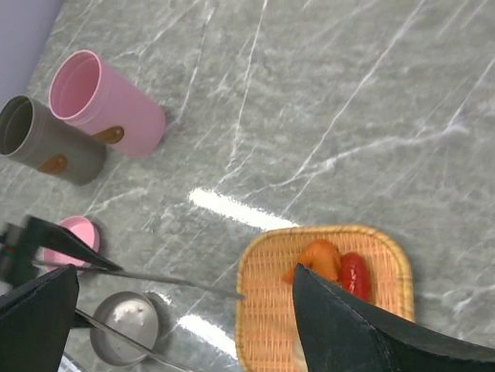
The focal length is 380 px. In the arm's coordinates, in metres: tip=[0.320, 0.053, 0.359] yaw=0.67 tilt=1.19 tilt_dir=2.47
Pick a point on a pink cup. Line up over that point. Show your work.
Pink cup: at (96, 112)
Going straight down, the gripper lands at: (340, 308)
Error right in the image: about -0.277 m
Error up in the image: about 0.267 m
Image right, in the arm's axes = (cos(yaw), sin(yaw)) = (cos(0.67), sin(0.67)) = (0.784, 0.621)
Image up, in the arm's axes = (-sin(yaw), cos(yaw)) = (-0.621, 0.784)
Move = error right * image right + error up * image up = -0.277 * (0.784, 0.621) + 0.267 * (-0.621, 0.784) = (-0.383, 0.037) m
New position = tip + move = (0.320, 0.053) + (-0.383, 0.037) = (-0.063, 0.090) m
Distance to move = sqrt((-0.383)^2 + 0.037^2) = 0.385 m
Already lined up (within 0.02 m)? 0.385 >= 0.02, so no
